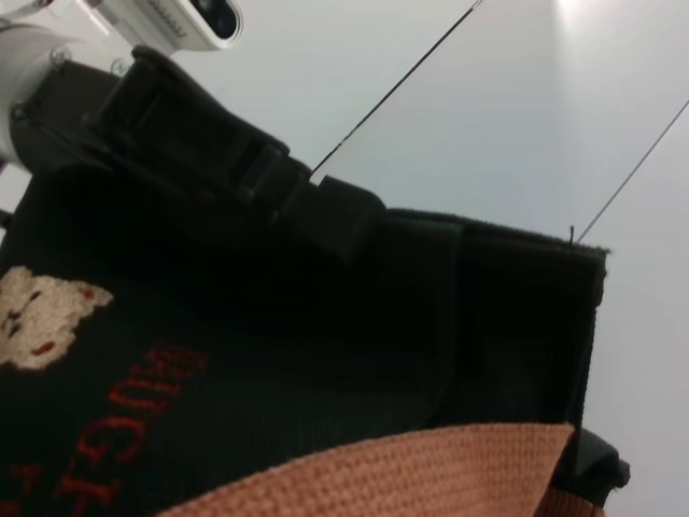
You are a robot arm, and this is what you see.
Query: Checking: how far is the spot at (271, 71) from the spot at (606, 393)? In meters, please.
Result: 0.473 m.
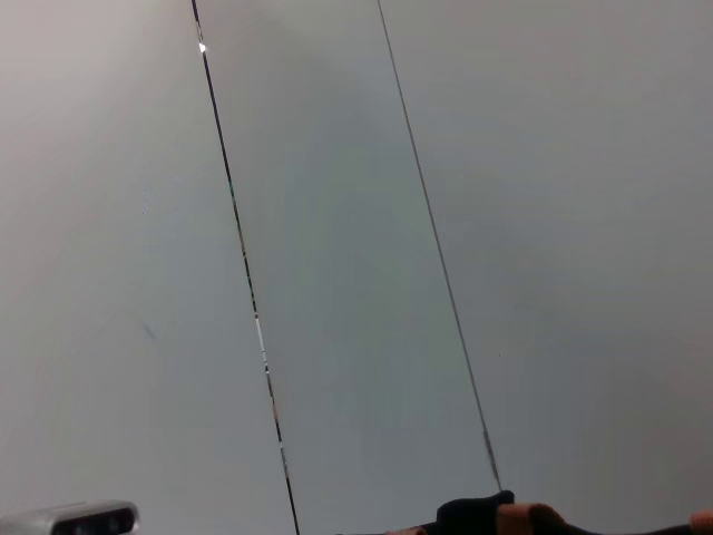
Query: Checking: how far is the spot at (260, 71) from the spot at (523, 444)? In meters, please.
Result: 0.560 m.
